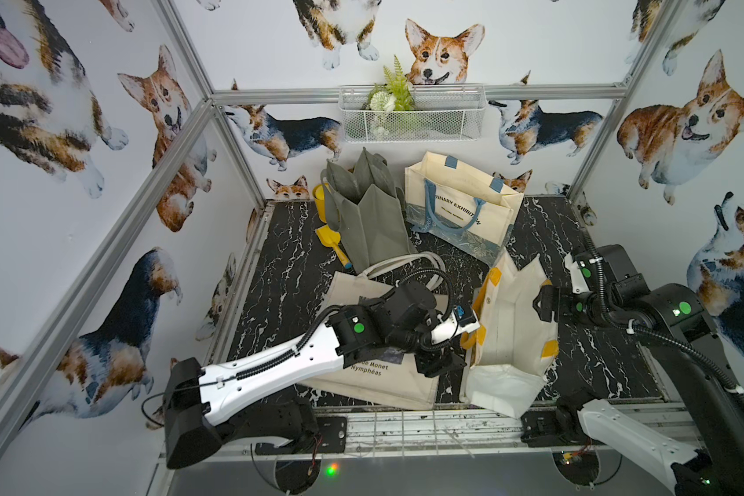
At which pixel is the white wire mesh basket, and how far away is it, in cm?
(439, 112), 86.0 cm
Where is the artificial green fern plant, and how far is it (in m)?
(395, 95), 0.834 m
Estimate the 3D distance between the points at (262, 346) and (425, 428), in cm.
47.5
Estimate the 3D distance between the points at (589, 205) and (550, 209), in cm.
13.7
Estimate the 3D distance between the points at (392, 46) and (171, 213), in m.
0.694
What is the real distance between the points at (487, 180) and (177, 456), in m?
0.885
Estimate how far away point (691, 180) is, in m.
0.783
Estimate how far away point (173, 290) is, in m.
0.783
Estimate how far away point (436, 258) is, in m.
1.058
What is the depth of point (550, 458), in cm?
72.8
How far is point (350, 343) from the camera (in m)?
0.483
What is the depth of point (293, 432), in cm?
61.1
